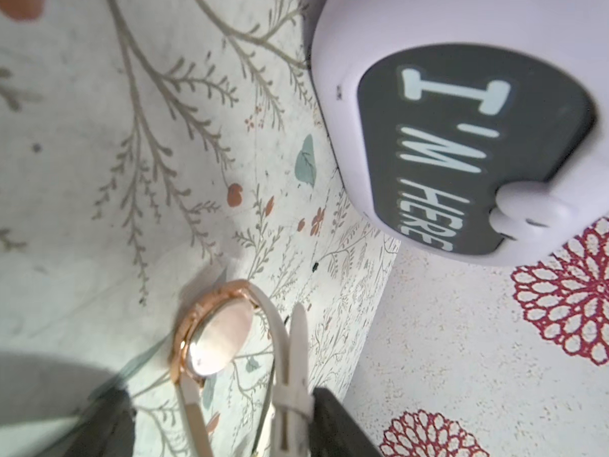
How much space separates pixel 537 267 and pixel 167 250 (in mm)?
693

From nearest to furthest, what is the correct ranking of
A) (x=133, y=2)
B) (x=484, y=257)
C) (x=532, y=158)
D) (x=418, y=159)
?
(x=133, y=2)
(x=532, y=158)
(x=418, y=159)
(x=484, y=257)

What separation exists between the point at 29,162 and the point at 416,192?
152 millimetres

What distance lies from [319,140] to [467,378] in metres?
0.62

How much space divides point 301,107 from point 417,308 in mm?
613

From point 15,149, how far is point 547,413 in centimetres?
75.9

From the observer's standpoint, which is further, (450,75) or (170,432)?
(170,432)

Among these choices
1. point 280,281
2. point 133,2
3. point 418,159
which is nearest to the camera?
point 133,2

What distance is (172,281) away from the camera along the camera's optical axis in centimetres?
9.3

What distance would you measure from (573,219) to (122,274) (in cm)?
14.5

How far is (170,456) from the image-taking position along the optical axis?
12.4 cm

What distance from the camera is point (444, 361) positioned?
66.8 cm

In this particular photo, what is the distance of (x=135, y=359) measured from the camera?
0.291 ft

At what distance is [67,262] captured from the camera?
0.06m

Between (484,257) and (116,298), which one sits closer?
(116,298)

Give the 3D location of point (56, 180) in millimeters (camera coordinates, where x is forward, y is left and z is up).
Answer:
(54, 46, 8)

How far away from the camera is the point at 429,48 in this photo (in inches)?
3.62

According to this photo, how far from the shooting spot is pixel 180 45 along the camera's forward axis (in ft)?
0.23

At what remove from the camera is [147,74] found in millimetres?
66

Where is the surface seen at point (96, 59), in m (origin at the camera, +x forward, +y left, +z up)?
(0.055, 0.038, 0.029)

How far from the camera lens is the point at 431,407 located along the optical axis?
0.67 metres

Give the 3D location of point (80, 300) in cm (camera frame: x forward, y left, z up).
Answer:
(6.6, 4.9, -1.5)

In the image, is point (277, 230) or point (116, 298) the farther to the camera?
point (277, 230)
